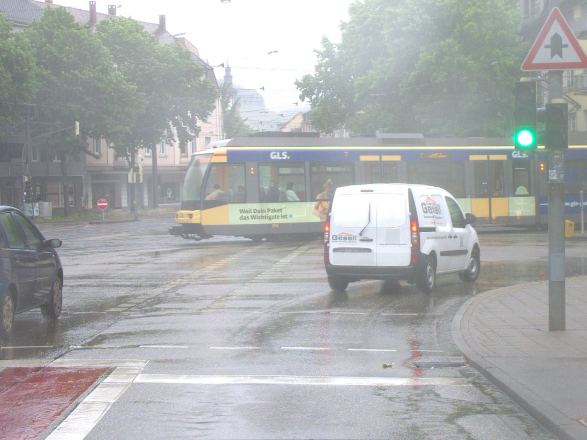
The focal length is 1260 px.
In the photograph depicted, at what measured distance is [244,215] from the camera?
39.0 m

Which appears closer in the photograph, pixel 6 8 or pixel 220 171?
pixel 220 171

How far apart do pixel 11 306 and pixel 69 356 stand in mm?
883

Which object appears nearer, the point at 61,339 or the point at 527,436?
the point at 527,436

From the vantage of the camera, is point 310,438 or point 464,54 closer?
point 310,438

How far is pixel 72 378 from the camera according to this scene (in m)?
10.7

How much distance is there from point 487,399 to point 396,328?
400 inches

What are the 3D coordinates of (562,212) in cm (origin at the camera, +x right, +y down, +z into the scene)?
(942, -28, 4390)

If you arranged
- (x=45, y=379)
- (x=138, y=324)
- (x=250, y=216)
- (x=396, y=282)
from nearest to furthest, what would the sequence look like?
1. (x=45, y=379)
2. (x=138, y=324)
3. (x=396, y=282)
4. (x=250, y=216)

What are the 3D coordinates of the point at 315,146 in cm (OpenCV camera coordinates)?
(71, -233, 4005)

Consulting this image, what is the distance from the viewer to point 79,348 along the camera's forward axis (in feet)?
42.8

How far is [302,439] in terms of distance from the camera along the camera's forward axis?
26.8ft

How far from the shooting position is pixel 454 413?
9.23 meters

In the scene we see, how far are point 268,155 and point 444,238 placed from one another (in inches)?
749

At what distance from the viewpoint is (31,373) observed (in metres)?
11.1

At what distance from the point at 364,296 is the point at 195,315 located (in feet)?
14.1

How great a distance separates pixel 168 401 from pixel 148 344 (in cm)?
376

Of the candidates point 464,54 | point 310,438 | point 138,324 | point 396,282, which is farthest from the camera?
point 464,54

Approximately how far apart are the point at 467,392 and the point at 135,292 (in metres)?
11.0

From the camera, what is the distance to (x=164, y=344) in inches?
525

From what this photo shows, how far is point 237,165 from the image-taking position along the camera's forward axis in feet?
136

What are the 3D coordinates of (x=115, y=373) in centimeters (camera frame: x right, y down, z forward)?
(-155, 133, 1095)

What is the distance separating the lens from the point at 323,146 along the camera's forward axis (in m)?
40.1
